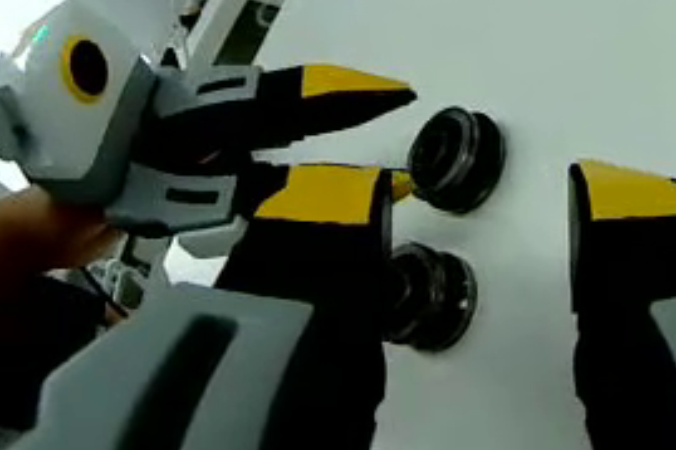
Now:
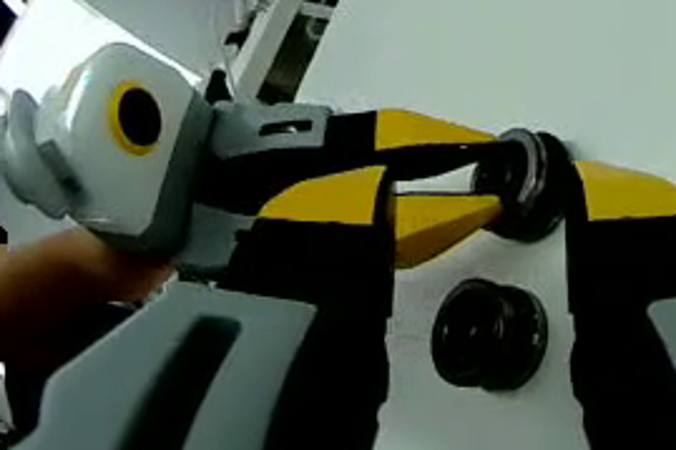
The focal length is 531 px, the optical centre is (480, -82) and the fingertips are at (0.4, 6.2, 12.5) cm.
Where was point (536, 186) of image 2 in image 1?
[466, 160]
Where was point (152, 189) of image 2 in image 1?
[94, 138]
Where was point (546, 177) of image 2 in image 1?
[476, 153]
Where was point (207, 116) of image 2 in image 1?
[150, 81]
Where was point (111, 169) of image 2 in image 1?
[60, 117]
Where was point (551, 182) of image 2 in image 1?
[481, 158]
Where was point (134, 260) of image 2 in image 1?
[74, 213]
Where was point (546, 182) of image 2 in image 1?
[476, 157]
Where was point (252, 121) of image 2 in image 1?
[191, 84]
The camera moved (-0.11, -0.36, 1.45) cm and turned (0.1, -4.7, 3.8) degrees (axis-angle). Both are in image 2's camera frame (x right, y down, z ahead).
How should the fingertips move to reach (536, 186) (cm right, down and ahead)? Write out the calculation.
In image 1: (466, 160)
Lens distortion: too large to triangulate
Estimated depth: about 16.4 cm
Right of the camera: about 1.9 cm
Down from the camera: about 9.1 cm
Offset = (right, down, depth) - fingertips = (1.9, 9.1, 16.4) - (0.4, 6.2, 12.5) = (1.5, 2.9, 3.9) cm
Would the fingertips close on that exact spot? no
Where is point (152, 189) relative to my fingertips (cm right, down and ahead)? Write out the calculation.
In image 1: (94, 138)
Lens distortion: too large to triangulate
Estimated depth: about 14.9 cm
Right of the camera: about -12.1 cm
Down from the camera: about 10.0 cm
Offset = (right, down, depth) - fingertips = (-12.1, 10.0, 14.9) - (0.4, 6.2, 12.5) = (-12.5, 3.8, 2.4) cm
Would the fingertips close on that exact spot? no
